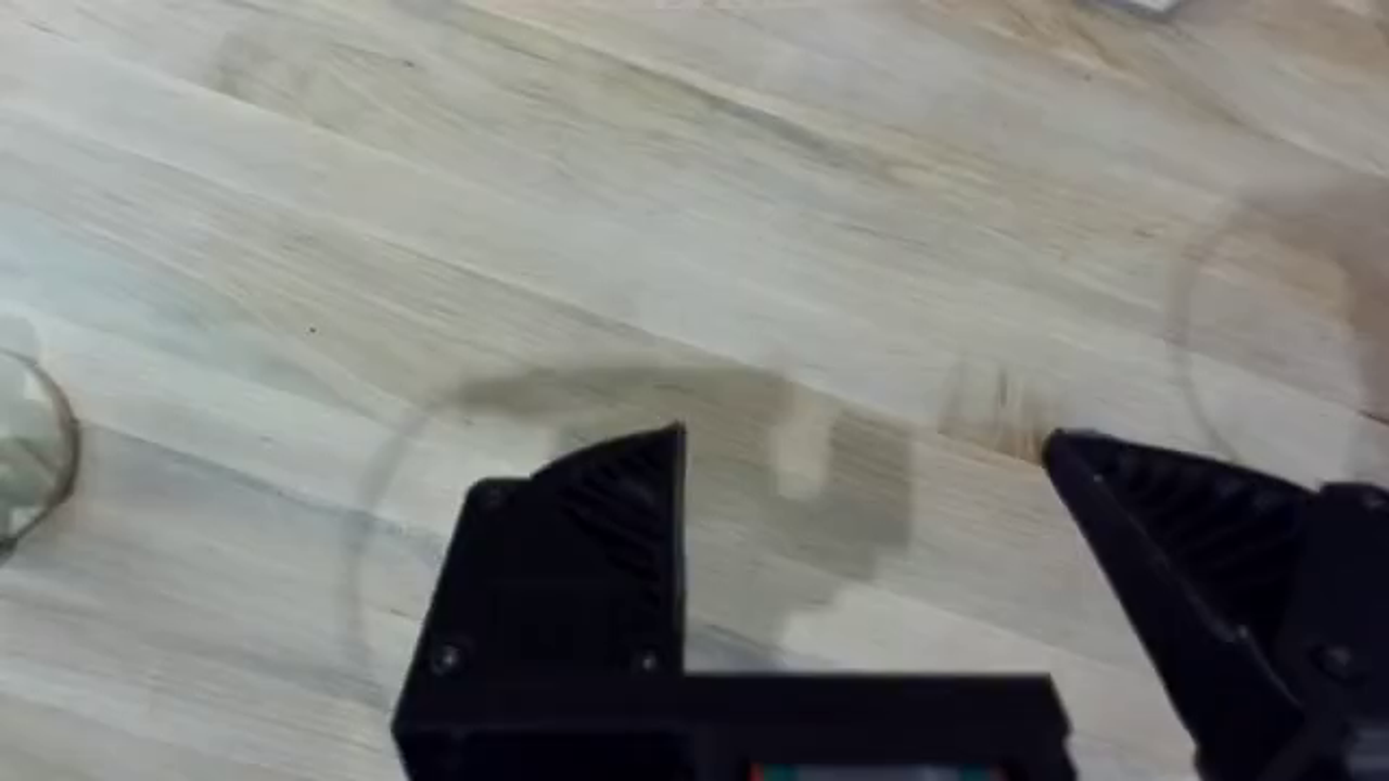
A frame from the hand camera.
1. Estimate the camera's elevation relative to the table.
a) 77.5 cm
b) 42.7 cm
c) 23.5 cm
b)
